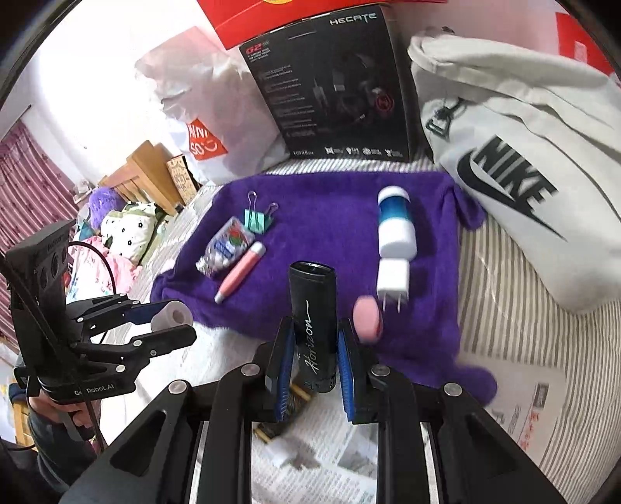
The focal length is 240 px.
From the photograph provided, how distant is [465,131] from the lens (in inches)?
7.41

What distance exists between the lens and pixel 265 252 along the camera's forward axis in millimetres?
289

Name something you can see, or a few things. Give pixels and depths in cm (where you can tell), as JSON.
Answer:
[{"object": "box", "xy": [337, 88], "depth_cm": 25.1}, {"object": "grey bag", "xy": [516, 155]}, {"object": "white roll", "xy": [173, 316], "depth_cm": 16.7}, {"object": "black tube", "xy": [314, 317], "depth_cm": 10.9}, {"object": "towel", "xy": [333, 216], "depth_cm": 28.5}]

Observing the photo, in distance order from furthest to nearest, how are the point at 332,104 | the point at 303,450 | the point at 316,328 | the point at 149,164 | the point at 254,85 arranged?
the point at 149,164 → the point at 254,85 → the point at 332,104 → the point at 303,450 → the point at 316,328

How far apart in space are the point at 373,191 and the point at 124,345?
0.951 ft

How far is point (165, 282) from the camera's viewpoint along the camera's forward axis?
27.4cm

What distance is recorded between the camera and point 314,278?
107 mm

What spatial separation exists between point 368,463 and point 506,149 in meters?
0.29

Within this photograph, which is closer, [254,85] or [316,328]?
[316,328]

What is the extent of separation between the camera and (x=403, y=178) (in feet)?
0.81

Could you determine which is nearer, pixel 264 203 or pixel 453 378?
pixel 453 378

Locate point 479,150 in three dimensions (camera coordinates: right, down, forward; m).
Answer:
(0.162, -0.112, 0.176)

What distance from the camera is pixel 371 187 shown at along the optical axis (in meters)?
0.27

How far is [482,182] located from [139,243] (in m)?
1.21

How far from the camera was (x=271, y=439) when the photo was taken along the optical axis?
162 mm

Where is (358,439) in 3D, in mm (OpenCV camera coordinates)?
(34, 141, 151)

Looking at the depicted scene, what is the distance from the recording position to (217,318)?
9.07 inches

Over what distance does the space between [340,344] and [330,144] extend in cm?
33.1
